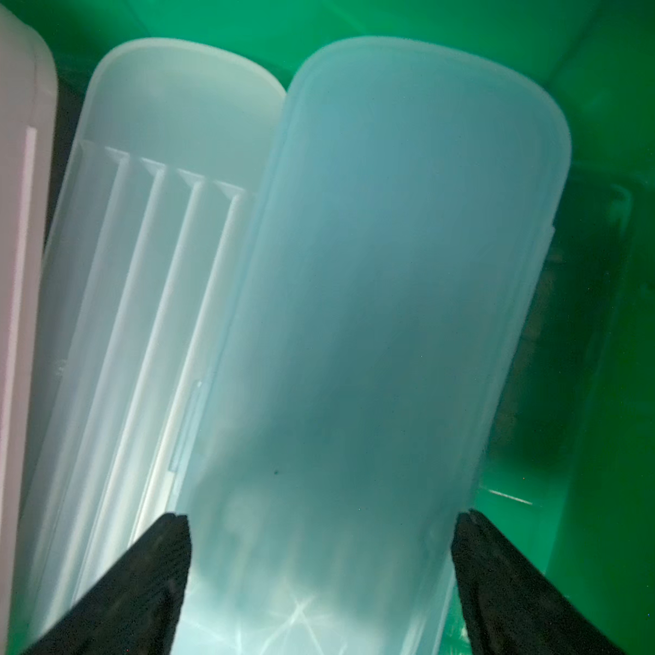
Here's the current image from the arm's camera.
What two moves in the plane normal to the approach direction would put the TCP in line with the blue case seen at [376, 283]?
(a) right: 18 mm, then down: 53 mm
(b) right: 18 mm, then up: 53 mm
(b) right: 18 mm, then up: 53 mm
Distance from the jaw tips to the blue case seen at [376, 283] along the approach axis?
(a) 32 mm
(b) 19 mm
(a) 32 mm
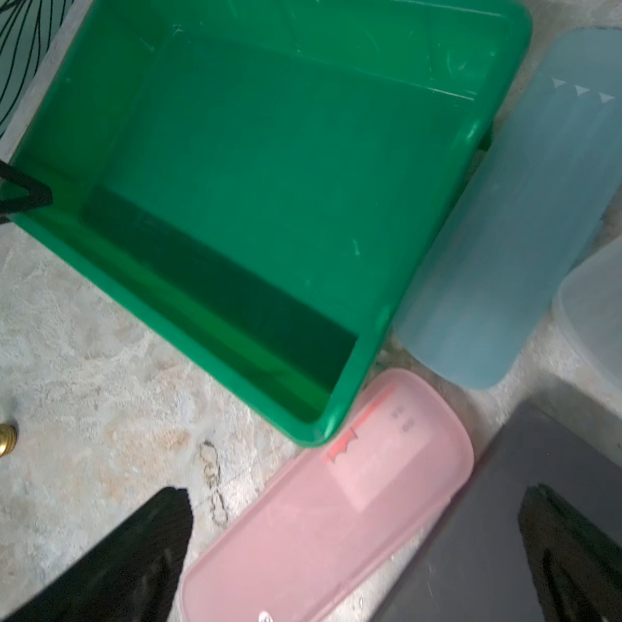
What two moves in the plane normal to the approach direction would put the TCP in line with the storage box seen at [252, 178]?
(a) right: 73 mm, then up: 51 mm
(b) left: 73 mm, then up: 51 mm
(c) left: 73 mm, then down: 51 mm
(d) right: 73 mm, then down: 51 mm
(b) left: 73 mm, then up: 51 mm
Distance from the jaw tips to the storage box seen at [252, 178] along the approach axis?
(a) 223 mm
(b) 430 mm
(a) 223 mm
